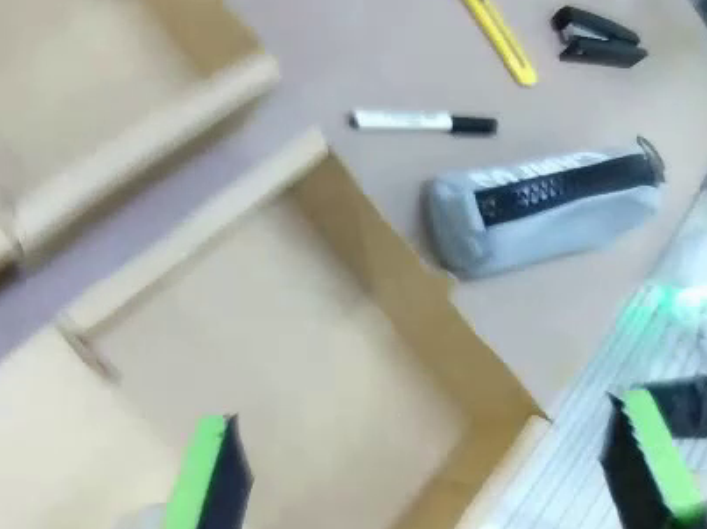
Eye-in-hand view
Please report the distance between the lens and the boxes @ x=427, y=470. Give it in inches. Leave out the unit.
17.3
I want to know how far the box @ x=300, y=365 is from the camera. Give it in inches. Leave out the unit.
16.4
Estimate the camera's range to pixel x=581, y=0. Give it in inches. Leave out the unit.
25.8
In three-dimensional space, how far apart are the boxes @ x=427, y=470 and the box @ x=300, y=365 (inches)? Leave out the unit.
4.8
